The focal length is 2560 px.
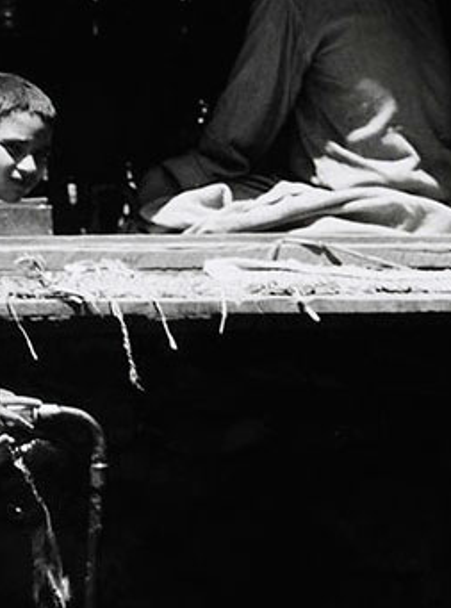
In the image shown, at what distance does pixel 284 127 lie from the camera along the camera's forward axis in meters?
8.61

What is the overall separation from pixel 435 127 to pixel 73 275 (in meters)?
1.74

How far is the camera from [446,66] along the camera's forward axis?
28.2 feet

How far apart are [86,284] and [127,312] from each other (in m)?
0.24

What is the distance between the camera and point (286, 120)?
852cm

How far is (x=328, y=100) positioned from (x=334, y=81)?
0.07m

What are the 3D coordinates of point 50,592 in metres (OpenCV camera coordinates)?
(-0.50, 0.82, 7.34)

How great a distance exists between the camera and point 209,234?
798cm

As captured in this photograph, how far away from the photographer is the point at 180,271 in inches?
298

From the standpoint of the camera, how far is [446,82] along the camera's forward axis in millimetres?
8577

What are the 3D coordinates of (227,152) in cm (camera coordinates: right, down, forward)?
(1, -50, 842)

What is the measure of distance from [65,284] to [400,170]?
159 centimetres

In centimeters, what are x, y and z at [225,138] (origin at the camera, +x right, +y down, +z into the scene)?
(0, -55, 843)

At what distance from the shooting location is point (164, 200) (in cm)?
829

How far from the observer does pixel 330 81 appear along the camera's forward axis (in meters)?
8.43

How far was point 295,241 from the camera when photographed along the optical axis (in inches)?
307
